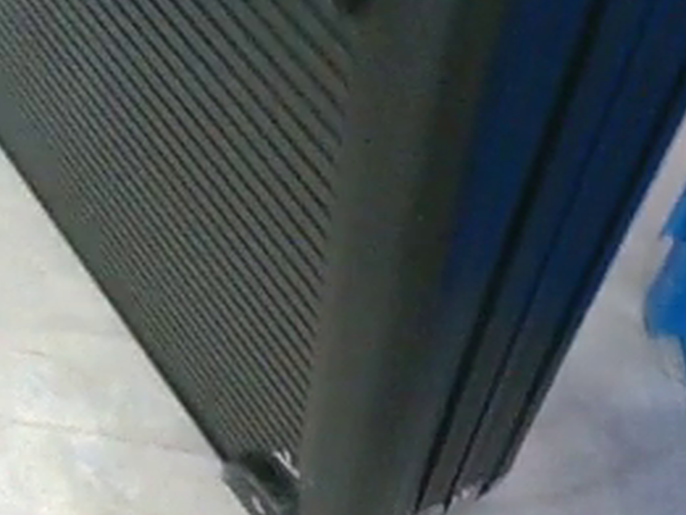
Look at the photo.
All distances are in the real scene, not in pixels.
Judging from the image, how far is pixel (608, 67) from pixel (458, 353)? Roughly is fine.

6 cm

what is distance of pixel (82, 437) to the camera
Roughly is fine.

28 cm

I need to know: is pixel (477, 290) over 32 cm from the camera? Yes or no?

no

I'd like the distance from the camera to pixel (608, 67). Roughly is fine.

13 cm

Depth to pixel (90, 453), please. Roughly is fine.

27 cm

Which is farther out, pixel (595, 90) or pixel (1, 82)?

pixel (1, 82)

I need to know if pixel (458, 353) is closer than 30 cm to the camera. Yes or no?

yes

Next, the distance between pixel (1, 82) and pixel (82, 437). Roughly is fine.

9 cm

